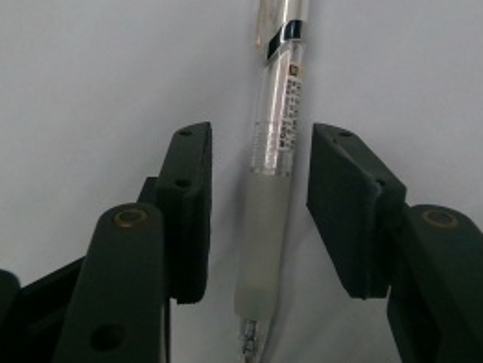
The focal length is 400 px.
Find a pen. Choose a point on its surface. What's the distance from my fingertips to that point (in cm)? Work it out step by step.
Where the fingertips would meet: at (270, 176), depth ~ 11.2 cm
Pen: at (251, 292), depth ~ 10.8 cm
Ahead = object depth - fingertip depth = 10.8 - 11.2 = -0.4 cm
Right of the fingertips ~ -0.5 cm
Down from the fingertips ~ 3.1 cm
Distance = sqrt(ahead**2 + right**2 + down**2) = sqrt((-0.4)**2 + (-0.5)**2 + 3.1**2) = 3.2 cm
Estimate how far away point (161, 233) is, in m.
0.069
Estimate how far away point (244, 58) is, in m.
0.121
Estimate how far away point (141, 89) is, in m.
0.126
